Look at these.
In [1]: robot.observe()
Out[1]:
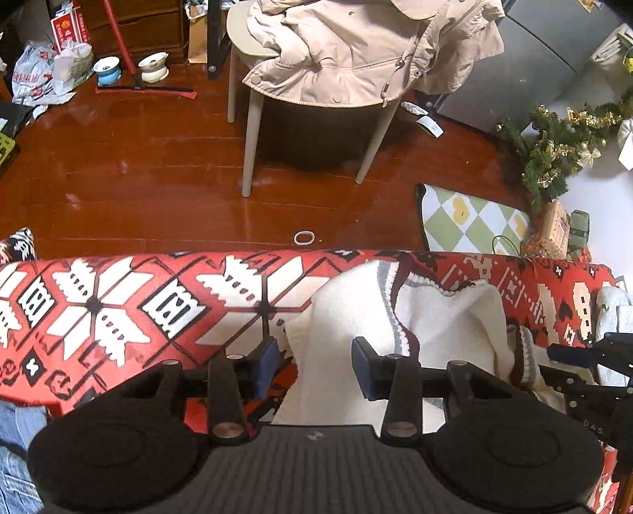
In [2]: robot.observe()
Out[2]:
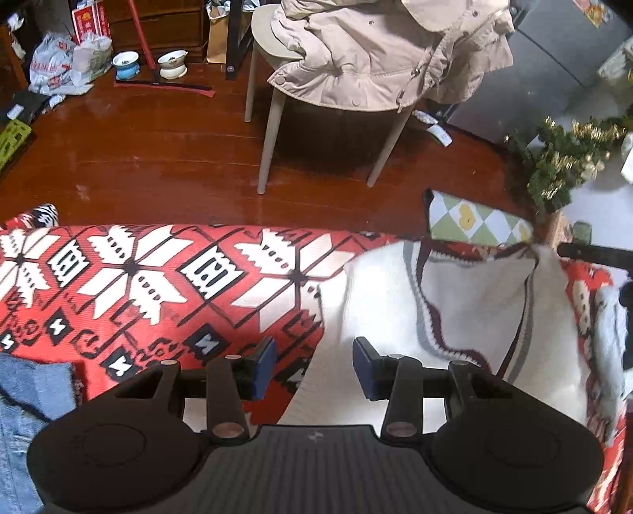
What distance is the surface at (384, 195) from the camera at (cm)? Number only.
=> 92.0
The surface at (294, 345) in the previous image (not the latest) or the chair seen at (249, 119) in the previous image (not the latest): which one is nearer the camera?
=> surface at (294, 345) in the previous image (not the latest)
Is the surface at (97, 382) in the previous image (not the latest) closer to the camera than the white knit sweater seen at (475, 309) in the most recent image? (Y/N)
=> Y
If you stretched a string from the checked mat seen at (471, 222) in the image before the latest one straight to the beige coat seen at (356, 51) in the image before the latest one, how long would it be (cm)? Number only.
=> 74.3
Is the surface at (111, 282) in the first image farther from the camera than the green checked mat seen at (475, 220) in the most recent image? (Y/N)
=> N
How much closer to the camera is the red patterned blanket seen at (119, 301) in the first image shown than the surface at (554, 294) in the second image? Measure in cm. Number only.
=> 10.8
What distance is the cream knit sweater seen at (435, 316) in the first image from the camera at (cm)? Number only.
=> 21.0
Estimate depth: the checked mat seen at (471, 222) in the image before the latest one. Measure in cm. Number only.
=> 93.9
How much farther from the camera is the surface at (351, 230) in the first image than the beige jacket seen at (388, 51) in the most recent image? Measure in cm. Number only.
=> 40.6
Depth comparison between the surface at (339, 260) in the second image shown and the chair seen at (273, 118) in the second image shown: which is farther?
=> chair seen at (273, 118) in the second image shown
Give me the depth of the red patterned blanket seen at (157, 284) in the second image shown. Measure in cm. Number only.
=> 19.7
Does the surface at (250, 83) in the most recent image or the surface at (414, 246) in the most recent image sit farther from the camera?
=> surface at (250, 83) in the most recent image
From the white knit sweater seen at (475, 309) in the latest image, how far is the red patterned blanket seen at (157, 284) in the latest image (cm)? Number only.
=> 27.7
